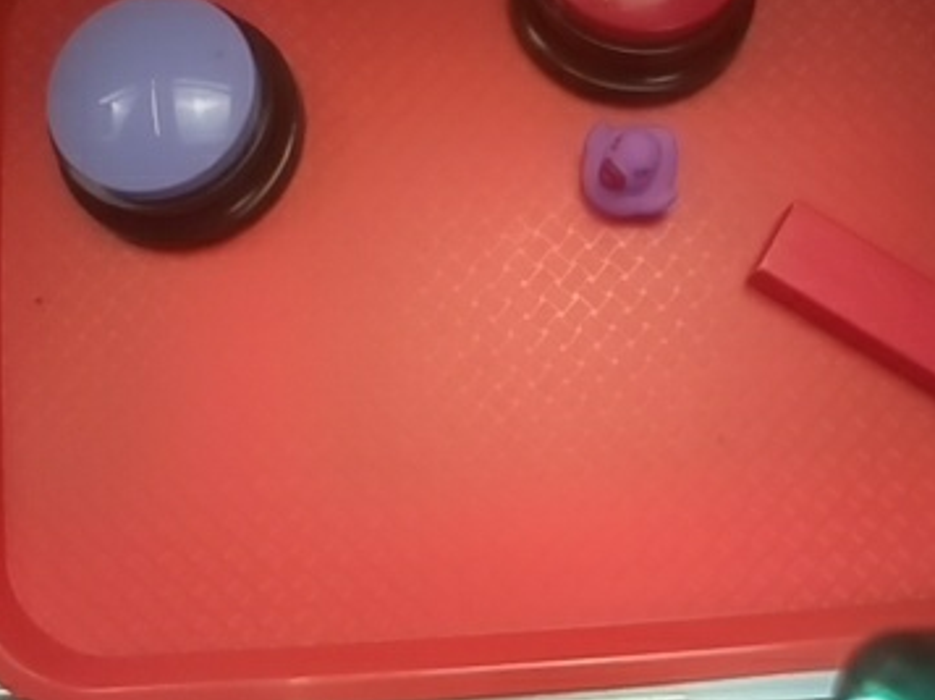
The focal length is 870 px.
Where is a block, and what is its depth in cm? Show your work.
Pixel: (883, 302)
Endpoints: (861, 353), (913, 267)
Span in the image = √((913 − 861)² + (353 − 267)²) = 100 px
Real span ≈ 3.4 cm
Depth = focal length × real span / span in the image = 870 × 3.4 / 100 = 29.6 cm
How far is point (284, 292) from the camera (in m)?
0.304
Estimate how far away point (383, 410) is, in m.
0.301
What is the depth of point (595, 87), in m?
0.301
